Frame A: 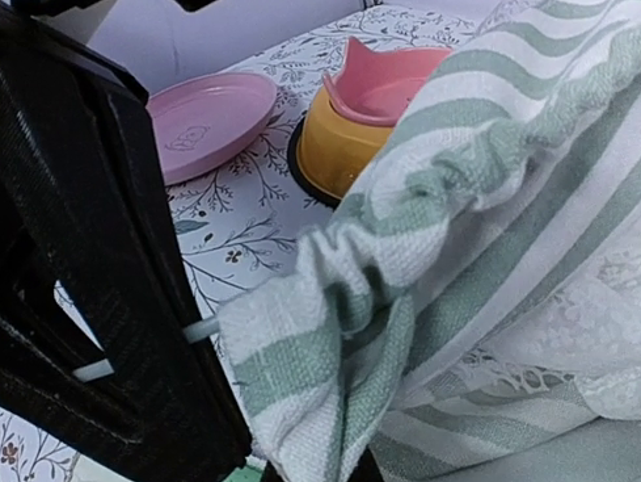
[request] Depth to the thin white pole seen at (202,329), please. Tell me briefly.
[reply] Somewhere near 2.9 inches.
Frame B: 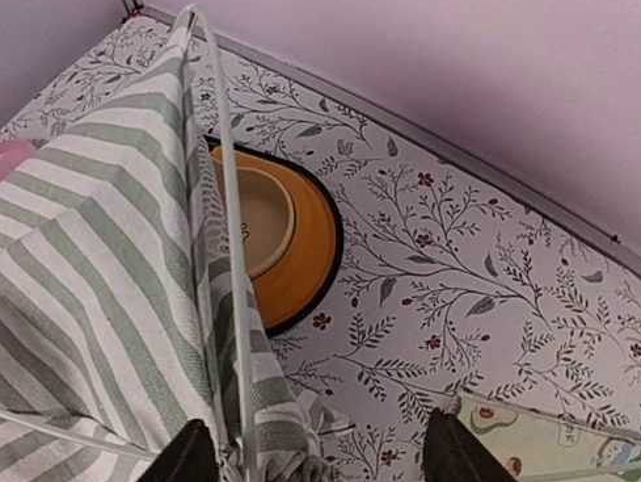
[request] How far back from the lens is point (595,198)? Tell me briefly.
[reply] 16.7 inches, roughly.
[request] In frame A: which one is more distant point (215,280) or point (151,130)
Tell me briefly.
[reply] Point (215,280) is deeper.
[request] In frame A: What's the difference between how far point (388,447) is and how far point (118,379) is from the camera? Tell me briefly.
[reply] Just about 3.6 inches.
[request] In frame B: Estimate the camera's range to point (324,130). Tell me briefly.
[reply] Around 20.7 inches.
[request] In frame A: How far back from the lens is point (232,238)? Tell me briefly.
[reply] It's roughly 12.5 inches from the lens.
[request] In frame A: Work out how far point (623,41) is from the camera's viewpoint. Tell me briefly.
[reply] It's roughly 2.9 inches from the lens.
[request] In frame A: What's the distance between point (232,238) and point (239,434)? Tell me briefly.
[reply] Roughly 9.9 inches in a straight line.
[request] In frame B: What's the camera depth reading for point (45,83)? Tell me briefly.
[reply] Somewhere near 27.4 inches.
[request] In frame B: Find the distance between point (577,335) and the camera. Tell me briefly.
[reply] 15.3 inches.
